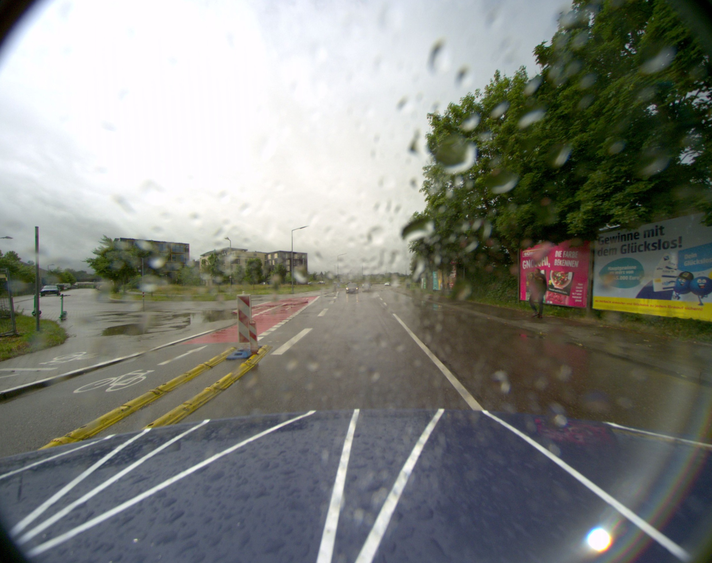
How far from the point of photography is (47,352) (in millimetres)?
6248

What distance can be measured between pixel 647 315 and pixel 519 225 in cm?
399

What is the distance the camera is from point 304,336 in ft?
25.1

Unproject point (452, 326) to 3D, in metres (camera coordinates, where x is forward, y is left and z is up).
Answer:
(9.03, -3.43, -1.51)

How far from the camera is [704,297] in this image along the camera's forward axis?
5667 mm

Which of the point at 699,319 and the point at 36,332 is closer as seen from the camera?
the point at 699,319

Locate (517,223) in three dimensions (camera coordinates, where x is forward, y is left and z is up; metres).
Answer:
(7.96, -5.08, 1.93)

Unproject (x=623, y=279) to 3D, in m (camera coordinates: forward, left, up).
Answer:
(7.46, -7.94, 0.15)

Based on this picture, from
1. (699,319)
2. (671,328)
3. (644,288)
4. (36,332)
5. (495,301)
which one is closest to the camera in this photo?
(699,319)

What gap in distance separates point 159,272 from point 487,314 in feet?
109

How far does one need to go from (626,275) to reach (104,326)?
18.7m

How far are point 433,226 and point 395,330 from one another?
34.8 feet

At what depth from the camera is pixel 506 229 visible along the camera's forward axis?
8389 millimetres

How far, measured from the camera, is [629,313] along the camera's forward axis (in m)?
7.23

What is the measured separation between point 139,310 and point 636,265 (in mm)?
24376

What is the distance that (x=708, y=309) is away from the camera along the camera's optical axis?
5579 millimetres

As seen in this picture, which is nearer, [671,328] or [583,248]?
[671,328]

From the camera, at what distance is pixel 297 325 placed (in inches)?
380

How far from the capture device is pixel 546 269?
10582 millimetres

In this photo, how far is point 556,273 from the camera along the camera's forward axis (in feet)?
32.9

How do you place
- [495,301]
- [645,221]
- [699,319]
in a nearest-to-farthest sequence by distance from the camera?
[645,221] < [699,319] < [495,301]

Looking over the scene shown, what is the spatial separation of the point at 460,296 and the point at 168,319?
18.1 meters
